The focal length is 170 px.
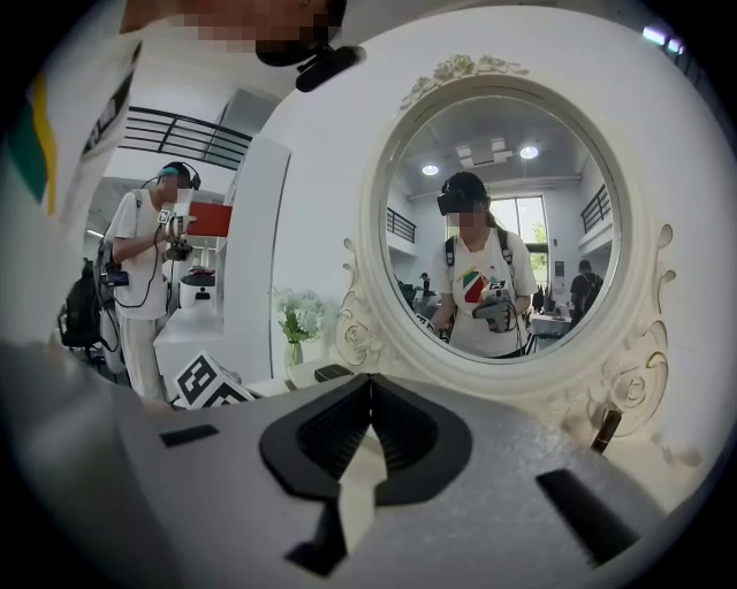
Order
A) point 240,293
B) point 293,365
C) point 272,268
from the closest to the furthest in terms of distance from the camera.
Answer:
point 293,365 → point 240,293 → point 272,268

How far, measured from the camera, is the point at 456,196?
289 mm

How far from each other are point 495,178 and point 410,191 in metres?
0.175

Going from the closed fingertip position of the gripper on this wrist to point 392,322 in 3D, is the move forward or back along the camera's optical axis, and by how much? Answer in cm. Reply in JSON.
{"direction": "forward", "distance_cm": 21.3}

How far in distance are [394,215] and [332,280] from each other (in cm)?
23.9

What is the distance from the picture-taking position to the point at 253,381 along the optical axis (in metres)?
0.813

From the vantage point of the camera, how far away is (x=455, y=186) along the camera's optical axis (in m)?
0.289

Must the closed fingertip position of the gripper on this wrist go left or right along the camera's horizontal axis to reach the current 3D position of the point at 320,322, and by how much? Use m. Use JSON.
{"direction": "left", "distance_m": 0.118}

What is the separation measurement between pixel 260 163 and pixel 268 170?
0.061 meters

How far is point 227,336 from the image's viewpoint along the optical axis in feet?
2.312

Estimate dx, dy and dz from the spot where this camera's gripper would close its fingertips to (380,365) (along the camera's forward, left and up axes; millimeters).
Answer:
(241, -29, -106)

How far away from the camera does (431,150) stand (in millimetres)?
312

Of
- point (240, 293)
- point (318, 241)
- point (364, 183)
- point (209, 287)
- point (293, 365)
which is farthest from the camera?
point (209, 287)

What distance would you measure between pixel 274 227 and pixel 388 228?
77.6cm

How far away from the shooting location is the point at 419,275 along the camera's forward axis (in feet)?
1.096

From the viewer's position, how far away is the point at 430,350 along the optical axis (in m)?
0.275

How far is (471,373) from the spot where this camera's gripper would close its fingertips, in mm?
212

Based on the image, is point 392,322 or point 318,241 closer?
point 392,322

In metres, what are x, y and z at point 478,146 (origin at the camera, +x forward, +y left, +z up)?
(0.250, -0.212, 0.282)

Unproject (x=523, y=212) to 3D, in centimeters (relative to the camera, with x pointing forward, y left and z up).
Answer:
(21.7, -25.3, 12.8)

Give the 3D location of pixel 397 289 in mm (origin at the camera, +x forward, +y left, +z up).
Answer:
(353, -57, 1)

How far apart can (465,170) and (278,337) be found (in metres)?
0.984

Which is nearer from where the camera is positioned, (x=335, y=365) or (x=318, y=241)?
(x=335, y=365)

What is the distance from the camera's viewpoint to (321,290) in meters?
0.519

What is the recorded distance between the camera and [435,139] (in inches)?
11.88

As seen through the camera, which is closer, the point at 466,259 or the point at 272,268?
the point at 466,259

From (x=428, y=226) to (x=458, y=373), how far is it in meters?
0.272
